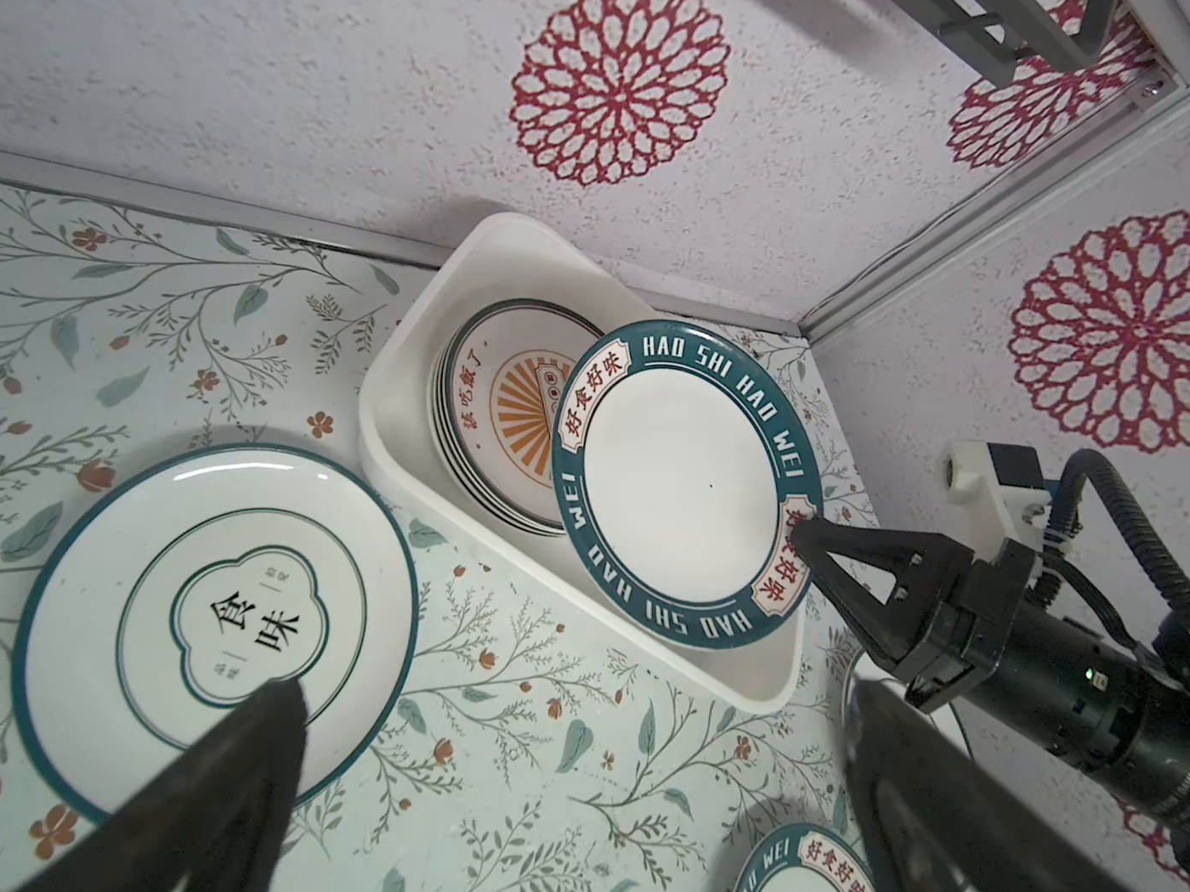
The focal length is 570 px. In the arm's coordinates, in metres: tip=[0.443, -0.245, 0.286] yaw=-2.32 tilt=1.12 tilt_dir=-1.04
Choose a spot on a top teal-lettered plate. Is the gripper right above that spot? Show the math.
Top teal-lettered plate: pixel (685, 470)
Where the gripper would land: (313, 756)
Offset right in the picture ≈ 0.149 m
Offset up in the picture ≈ 0.132 m
Picture right, in the arm's axes = (cos(yaw), sin(yaw)) = (cos(-2.32), sin(-2.32)) = (-0.681, -0.732)
Picture up, in the arm's axes = (-sin(yaw), cos(yaw)) = (0.732, -0.681)
Move = offset right × picture right + offset up × picture up = 0.149 × (-0.681, -0.732) + 0.132 × (0.732, -0.681) = (-0.005, -0.199) m
Target = tip + move = (0.443, -0.245) + (-0.005, -0.199) = (0.438, -0.444) m
Length of the move = √((-0.005)² + (-0.199)²) = 0.199 m
Lined up (within 0.02 m)? 0.199 ≥ 0.02, so no
